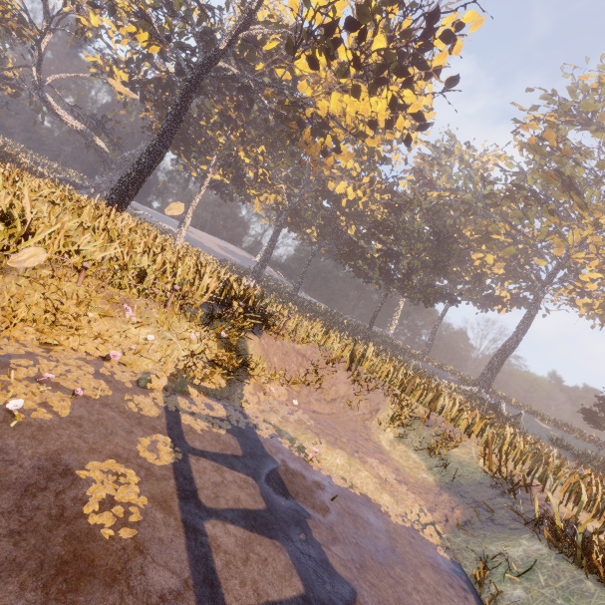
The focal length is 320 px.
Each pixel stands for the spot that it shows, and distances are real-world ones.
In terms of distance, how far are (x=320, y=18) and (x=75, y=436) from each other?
20291mm

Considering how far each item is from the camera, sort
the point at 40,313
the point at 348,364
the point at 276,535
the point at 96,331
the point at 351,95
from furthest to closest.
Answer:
the point at 351,95, the point at 348,364, the point at 96,331, the point at 40,313, the point at 276,535

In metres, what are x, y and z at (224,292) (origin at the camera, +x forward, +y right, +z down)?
(11.23, -2.75, -0.33)

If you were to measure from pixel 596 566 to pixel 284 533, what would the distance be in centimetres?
539

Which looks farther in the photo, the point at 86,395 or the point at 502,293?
the point at 502,293

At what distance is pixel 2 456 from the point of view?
3.25 meters

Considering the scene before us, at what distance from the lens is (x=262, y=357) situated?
10139 millimetres

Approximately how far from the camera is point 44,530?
2.79m

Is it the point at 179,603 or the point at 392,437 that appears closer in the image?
the point at 179,603

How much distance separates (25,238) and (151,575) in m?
7.41

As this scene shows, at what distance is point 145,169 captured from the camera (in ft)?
57.6

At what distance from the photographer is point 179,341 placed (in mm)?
7641

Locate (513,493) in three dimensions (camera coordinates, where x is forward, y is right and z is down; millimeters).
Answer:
(7940, 5244, 4770)

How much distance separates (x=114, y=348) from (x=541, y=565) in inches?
368

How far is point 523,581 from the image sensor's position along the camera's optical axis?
5592mm

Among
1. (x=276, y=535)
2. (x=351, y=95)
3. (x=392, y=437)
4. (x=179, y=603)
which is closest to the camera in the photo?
(x=179, y=603)

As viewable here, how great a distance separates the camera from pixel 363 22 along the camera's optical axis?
50.7ft

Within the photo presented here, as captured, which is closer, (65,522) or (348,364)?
(65,522)

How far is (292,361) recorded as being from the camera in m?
11.2

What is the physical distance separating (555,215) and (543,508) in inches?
1152

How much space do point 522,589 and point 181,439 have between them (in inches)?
250

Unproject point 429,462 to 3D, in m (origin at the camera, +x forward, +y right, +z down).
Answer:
(9.62, 3.82, 4.86)

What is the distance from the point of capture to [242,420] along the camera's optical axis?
7.13 m
